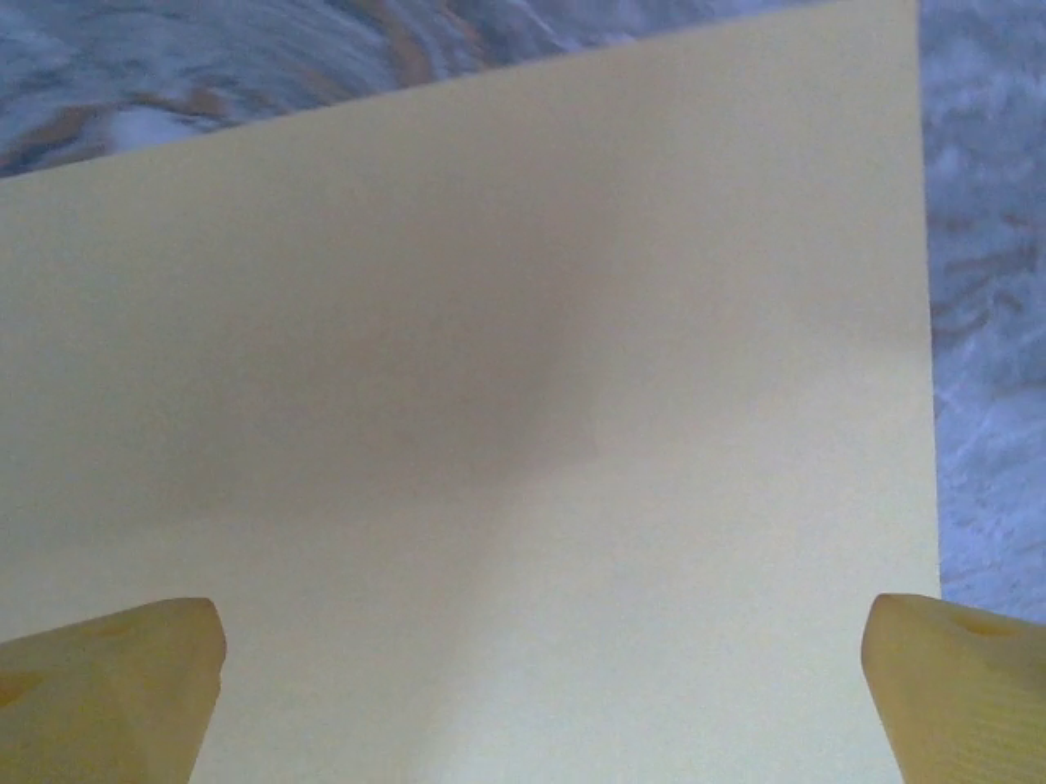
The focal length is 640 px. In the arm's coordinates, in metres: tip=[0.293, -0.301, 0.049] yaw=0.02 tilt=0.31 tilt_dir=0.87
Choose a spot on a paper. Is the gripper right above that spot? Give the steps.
Paper: at (510, 384)
Going straight down, the gripper lands at: (504, 535)
Gap right in the picture ≈ 0.002 m
Gap up in the picture ≈ 0.030 m
Picture right, in the arm's axes = (cos(yaw), sin(yaw)) = (cos(0.02), sin(0.02)) = (1.000, 0.020)
Picture up, in the arm's axes = (-sin(yaw), cos(yaw)) = (-0.020, 1.000)
Move = gap right × picture right + gap up × picture up = 0.002 × (1.000, 0.020) + 0.030 × (-0.020, 1.000) = (0.001, 0.030) m
New position = tip + move = (0.293, -0.301) + (0.001, 0.030) = (0.294, -0.271) m
Distance to move = √(0.001² + 0.030²) = 0.030 m
Lined up (within 0.02 m)? 0.030 ≥ 0.02, so no
